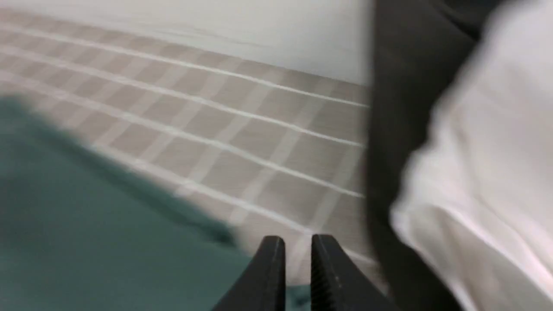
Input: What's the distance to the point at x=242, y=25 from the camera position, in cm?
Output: Approximately 33.9 cm
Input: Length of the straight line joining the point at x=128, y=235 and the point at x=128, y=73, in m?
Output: Approximately 0.187 m
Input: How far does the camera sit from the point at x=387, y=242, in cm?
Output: Approximately 22.6 cm
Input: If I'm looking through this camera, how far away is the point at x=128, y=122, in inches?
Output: Approximately 13.4 in
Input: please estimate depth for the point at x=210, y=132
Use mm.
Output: Approximately 314 mm
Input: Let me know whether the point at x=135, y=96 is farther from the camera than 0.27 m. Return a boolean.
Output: True
